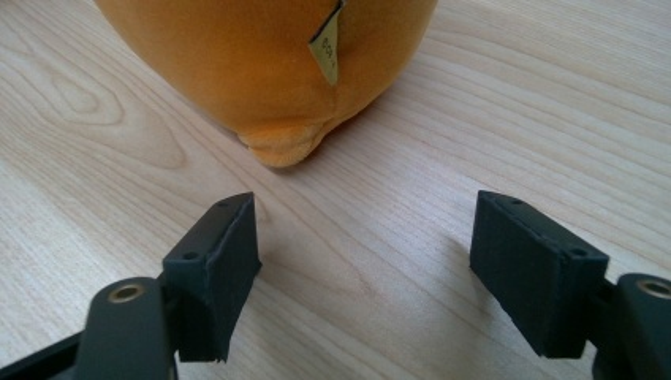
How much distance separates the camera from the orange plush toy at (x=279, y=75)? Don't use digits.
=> Nine centimetres.
